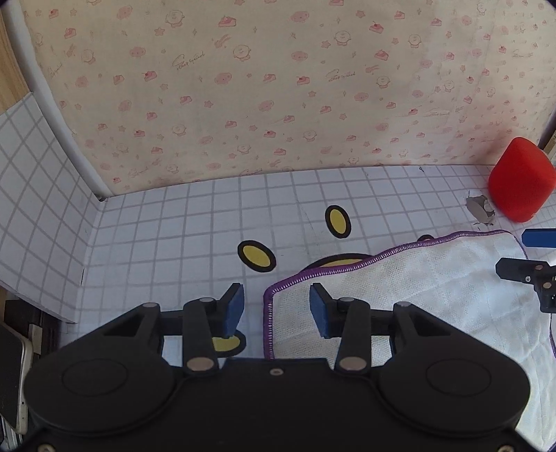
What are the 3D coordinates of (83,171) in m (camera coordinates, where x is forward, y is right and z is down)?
(0.201, -0.192, -0.057)

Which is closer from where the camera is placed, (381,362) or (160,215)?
(381,362)

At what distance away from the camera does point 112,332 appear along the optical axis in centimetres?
7.1

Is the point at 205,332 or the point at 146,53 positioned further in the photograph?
the point at 146,53

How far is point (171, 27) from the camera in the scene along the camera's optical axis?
117 millimetres

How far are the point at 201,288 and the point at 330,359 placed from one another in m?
0.105

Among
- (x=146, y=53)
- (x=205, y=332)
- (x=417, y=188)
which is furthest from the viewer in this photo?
(x=417, y=188)

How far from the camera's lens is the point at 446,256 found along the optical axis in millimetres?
192

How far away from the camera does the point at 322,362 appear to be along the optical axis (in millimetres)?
62

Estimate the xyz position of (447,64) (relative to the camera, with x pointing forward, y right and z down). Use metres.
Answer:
(0.149, 0.145, -0.138)

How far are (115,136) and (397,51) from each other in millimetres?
239

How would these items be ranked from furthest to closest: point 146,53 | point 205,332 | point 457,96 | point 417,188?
point 417,188, point 457,96, point 146,53, point 205,332

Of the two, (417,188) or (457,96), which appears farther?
(417,188)

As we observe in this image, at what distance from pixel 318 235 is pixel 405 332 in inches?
5.49

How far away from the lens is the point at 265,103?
0.605 ft

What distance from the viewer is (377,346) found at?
6.01 inches

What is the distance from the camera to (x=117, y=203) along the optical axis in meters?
0.233

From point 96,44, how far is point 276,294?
22.1cm

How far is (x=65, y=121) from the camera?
0.502ft

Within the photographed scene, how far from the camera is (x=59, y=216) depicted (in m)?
0.164

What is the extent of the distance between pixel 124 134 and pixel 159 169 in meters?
0.052

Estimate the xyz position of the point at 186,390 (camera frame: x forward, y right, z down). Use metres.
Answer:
(0.050, -0.021, 0.039)

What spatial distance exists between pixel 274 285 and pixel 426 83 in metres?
0.211
